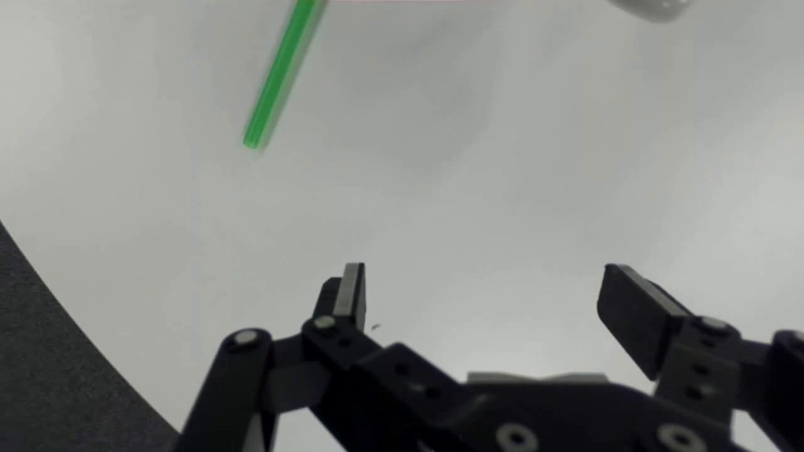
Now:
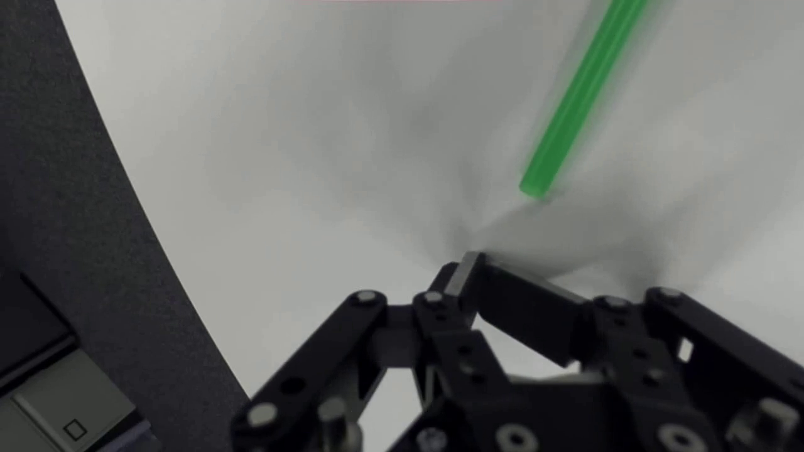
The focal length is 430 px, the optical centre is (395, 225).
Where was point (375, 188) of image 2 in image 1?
[190, 183]
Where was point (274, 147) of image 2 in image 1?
[117, 168]
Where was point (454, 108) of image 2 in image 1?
[223, 126]
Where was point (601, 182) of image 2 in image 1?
[307, 155]
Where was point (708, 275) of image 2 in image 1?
[369, 195]
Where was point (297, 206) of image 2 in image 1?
[141, 207]
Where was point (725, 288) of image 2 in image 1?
[378, 200]
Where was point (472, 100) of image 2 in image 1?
[232, 120]
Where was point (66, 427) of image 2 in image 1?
out of view
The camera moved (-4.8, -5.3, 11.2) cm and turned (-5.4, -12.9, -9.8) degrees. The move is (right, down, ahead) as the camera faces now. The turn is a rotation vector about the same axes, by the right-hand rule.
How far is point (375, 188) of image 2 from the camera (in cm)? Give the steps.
In image 1: (190, 183)
Lens distortion: small
Corrected for the turn = (190, 183) rotated by (5.4, 12.9, 9.8) degrees = (309, 122)
Disparity in x = 309 − 375 = -66 px
Pixels from centre = 309 − 395 = -86 px
Depth = (focal length × move right − pixels from centre × move ahead) / disparity = (430 × (-4.8) − (-86) × 11.2) / (-66) = (-2064 − (-963.2)) / (-66) = -1100.8 / (-66) = 16.7 cm
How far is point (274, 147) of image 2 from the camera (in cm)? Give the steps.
In image 1: (117, 168)
Lens distortion: small
Corrected for the turn = (117, 168) rotated by (5.4, 12.9, 9.8) degrees = (250, 99)
Disparity in y = 99 − 147 = -48 px
Pixels from centre = 99 − 225 = -126 px
Depth = (focal length × move down − pixels from centre × move ahead) / disparity = (430 × (-5.3) − (-126) × 11.2) / (-48) = (-2279 − (-1411.2)) / (-48) = -867.8 / (-48) = 18.1 cm
